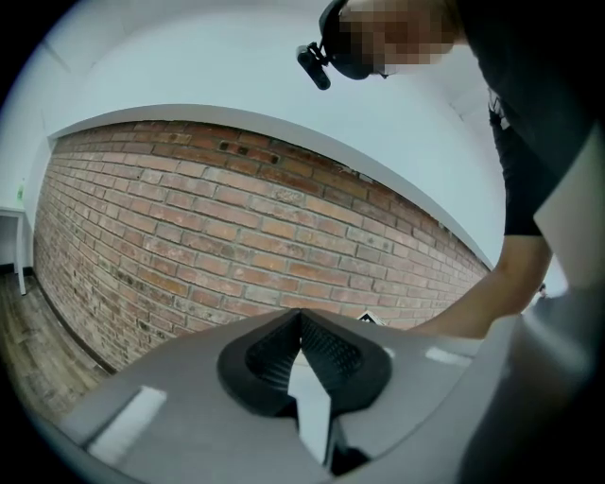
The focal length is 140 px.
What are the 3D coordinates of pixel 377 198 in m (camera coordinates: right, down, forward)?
(0.303, -0.177, 0.534)

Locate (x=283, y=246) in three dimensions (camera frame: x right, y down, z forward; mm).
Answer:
(-65, 14, 450)

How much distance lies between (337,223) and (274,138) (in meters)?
0.382

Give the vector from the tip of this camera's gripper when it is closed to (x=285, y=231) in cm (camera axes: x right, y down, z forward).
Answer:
(-6.5, -8.8, 34.3)

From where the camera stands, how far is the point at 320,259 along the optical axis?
47.9 cm

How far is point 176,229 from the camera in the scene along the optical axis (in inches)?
14.61

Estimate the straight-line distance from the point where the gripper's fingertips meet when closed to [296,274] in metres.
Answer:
0.355

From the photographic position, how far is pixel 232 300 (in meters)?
0.411

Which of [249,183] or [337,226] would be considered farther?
[337,226]

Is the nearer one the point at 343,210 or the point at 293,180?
the point at 293,180

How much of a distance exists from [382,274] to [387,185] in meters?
0.359

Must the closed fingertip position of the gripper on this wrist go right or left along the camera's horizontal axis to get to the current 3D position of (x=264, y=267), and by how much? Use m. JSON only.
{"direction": "left", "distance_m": 0.132}

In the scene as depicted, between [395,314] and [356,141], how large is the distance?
0.733 metres

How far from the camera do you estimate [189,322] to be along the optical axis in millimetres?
372

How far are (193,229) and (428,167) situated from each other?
2.966 ft

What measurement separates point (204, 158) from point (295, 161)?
316 millimetres

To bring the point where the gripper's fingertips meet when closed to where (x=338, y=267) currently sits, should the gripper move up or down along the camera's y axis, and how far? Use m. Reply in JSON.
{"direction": "down", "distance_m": 0.039}

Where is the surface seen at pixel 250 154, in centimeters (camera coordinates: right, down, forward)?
(-18.1, -29.7, 42.3)

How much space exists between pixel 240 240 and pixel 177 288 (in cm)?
27.7

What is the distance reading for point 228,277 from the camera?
0.411 metres

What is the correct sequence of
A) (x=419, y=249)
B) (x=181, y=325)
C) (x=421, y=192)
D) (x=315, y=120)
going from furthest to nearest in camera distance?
1. (x=419, y=249)
2. (x=421, y=192)
3. (x=181, y=325)
4. (x=315, y=120)

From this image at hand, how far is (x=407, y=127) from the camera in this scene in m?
0.415

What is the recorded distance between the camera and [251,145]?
0.423 metres

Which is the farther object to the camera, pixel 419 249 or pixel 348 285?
pixel 419 249

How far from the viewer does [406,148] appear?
15.96 inches

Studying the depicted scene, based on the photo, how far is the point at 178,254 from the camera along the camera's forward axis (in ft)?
1.220

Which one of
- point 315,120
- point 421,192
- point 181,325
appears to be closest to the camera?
point 315,120
